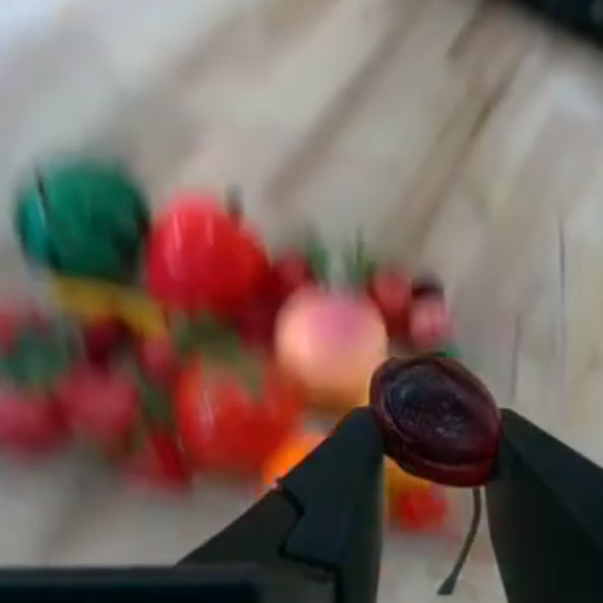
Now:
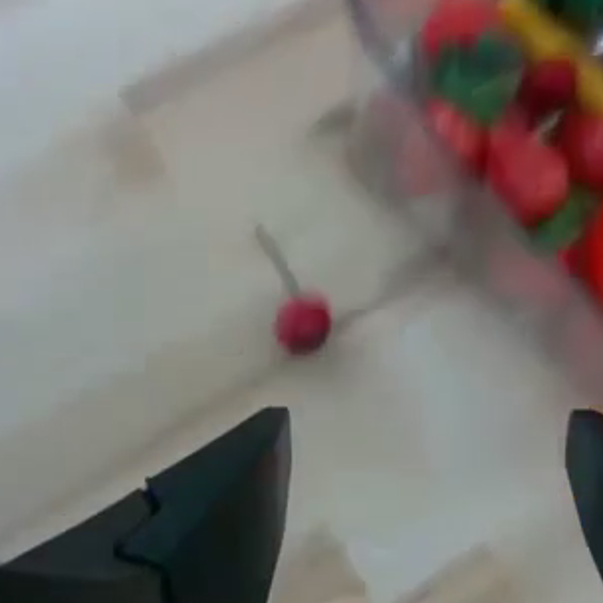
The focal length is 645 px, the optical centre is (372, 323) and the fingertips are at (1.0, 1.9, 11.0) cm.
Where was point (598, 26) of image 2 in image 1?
[129, 273]
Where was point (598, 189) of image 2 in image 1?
[165, 387]
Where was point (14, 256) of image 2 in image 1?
out of view
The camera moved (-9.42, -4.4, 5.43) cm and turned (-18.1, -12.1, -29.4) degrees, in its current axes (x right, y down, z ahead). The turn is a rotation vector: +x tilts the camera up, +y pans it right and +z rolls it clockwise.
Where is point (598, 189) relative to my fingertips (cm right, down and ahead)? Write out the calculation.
Match in image 1: (165, 387)
Lens distortion: small
Corrected for the turn = (165, 387) rotated by (18.1, 12.1, 29.4) degrees = (345, 114)
Parallax in x = 345 - 598 = -253 px
Pixels from centre = 345 - 372 = -27 px
Depth = (focal length · move right - pixels from centre · move ahead) / parallax = (645 · (-9.42) - (-27) · 5.43) / (-253) = (-6075.9 - (-146.61)) / (-253) = -5929.29 / (-253) = 23.4 cm
Right of the camera = (x - centre x) · depth / focal length = (598 - 372) · 23.4 / 645 = 8.2 cm
Down from the camera = (y - centre y) · depth / focal length = (189 - 323) · 23.4 / 645 = -4.9 cm
From the fingertips = (right, down, depth) - fingertips = (8.2, -4.9, 23.4) - (1.0, 1.9, 11.0) = (7.2, -6.8, 12.4) cm
Is that point where the fingertips would close? no
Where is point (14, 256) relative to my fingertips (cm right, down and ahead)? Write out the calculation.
Match in image 1: out of view, so can't triangulate
Estimated depth ≈ 23.0 cm
Right of the camera = (x - centre x) · depth / focal length = (14 - 372) · 23.0 / 645 = -12.8 cm
Down from the camera = (y - centre y) · depth / focal length = (256 - 323) · 23.0 / 645 = -2.4 cm
From the fingertips = (right, down, depth) - fingertips = (-12.8, -2.4, 23.0) - (1.0, 1.9, 11.0) = (-13.8, -4.3, 12.0) cm
Is that point where the fingertips would close? no
